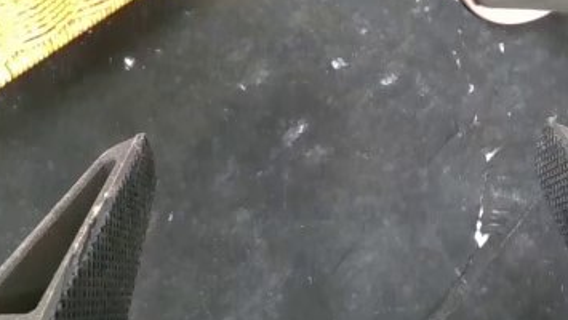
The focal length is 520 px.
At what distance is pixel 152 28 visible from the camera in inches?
10.49

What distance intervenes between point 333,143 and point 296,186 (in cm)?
3.0

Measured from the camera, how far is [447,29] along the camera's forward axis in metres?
0.294

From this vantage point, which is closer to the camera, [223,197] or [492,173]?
[223,197]

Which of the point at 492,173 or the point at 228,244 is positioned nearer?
the point at 228,244

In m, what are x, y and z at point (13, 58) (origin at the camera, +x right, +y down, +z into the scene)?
(-0.123, -0.046, 0.239)

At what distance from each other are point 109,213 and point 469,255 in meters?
0.216

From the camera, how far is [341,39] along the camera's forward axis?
0.926 ft

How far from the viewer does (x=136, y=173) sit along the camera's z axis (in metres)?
0.106

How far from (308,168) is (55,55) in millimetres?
135

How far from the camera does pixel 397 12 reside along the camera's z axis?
0.292 meters

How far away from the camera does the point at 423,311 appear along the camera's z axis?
0.250m

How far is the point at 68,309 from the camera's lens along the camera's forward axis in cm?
7.6

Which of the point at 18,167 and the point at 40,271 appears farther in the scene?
the point at 18,167

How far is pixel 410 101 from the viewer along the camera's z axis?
279 mm

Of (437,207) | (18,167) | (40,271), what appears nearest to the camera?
(40,271)

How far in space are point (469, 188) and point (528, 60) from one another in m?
0.090

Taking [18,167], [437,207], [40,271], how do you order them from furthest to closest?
1. [437,207]
2. [18,167]
3. [40,271]

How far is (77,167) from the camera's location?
244mm

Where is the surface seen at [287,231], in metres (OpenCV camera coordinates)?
(0.002, 0.035, 0.251)

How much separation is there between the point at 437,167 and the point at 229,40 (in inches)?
5.04

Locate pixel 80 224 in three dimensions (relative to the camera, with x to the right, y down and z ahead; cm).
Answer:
(-3.4, 1.1, 8.8)
